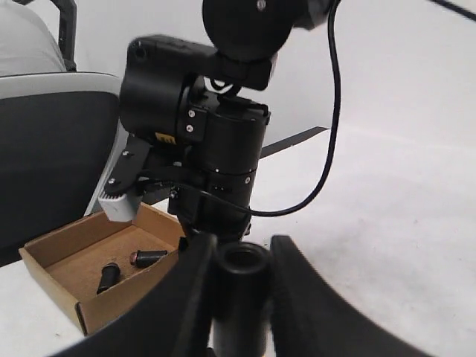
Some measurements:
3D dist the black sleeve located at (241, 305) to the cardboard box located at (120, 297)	31 centimeters
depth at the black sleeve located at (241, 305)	10 centimeters
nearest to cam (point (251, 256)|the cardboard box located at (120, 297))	point (251, 256)
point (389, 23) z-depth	72 centimeters
